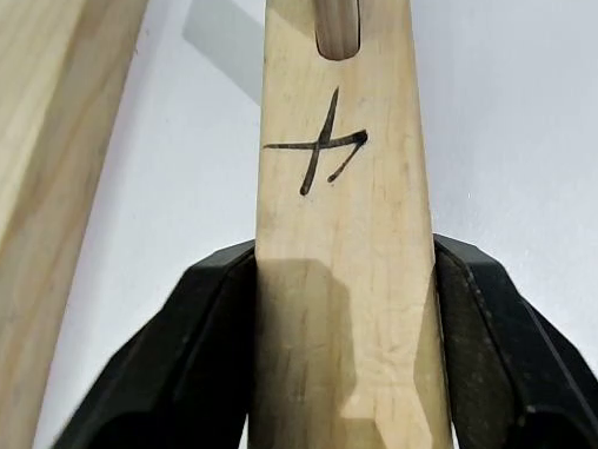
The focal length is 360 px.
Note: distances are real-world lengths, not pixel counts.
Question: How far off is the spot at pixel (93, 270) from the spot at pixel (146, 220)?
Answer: 2.4 centimeters

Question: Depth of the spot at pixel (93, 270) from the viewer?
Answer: 13.4 centimeters

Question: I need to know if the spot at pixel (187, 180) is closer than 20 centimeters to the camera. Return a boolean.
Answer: true

